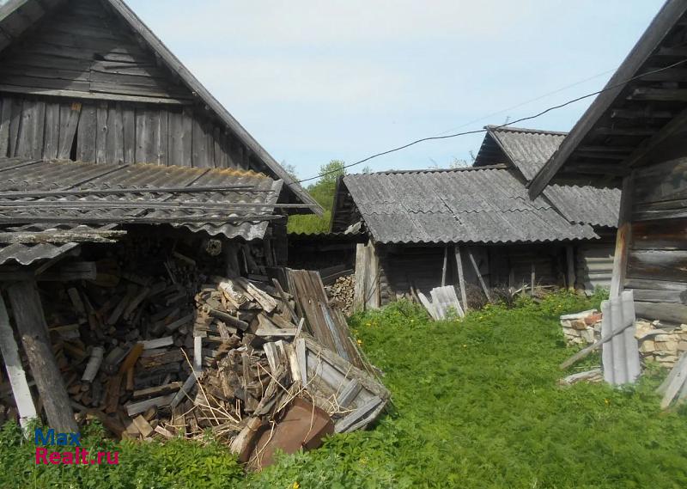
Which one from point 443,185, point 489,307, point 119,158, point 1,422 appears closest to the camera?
point 1,422

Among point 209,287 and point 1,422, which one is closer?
point 1,422

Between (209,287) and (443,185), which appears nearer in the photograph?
(209,287)

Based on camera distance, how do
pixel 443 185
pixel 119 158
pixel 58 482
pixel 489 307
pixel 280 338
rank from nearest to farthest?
pixel 58 482
pixel 280 338
pixel 119 158
pixel 489 307
pixel 443 185

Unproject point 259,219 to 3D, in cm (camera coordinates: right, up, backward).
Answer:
(-102, 30, -582)

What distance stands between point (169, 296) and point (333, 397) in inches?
99.1

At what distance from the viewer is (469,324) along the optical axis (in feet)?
34.9

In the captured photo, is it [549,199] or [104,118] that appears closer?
[104,118]

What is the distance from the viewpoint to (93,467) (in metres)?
4.14

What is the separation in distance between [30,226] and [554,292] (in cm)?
1291

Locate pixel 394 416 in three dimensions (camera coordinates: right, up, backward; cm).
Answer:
(61, -206, -575)

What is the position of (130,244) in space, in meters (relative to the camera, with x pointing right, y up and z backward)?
(-2.81, 0.00, -6.35)

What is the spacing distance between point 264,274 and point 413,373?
9.55 ft

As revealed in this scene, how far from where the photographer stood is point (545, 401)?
19.4 ft

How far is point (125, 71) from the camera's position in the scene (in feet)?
28.0

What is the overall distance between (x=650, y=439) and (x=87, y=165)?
876 cm

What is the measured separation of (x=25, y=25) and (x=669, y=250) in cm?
1045

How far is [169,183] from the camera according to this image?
726 cm

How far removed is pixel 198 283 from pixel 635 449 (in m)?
5.25

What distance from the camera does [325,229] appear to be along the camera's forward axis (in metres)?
28.6

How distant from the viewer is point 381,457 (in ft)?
15.6

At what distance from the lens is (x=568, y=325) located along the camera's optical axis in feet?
27.4

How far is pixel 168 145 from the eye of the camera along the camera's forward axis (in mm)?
8656
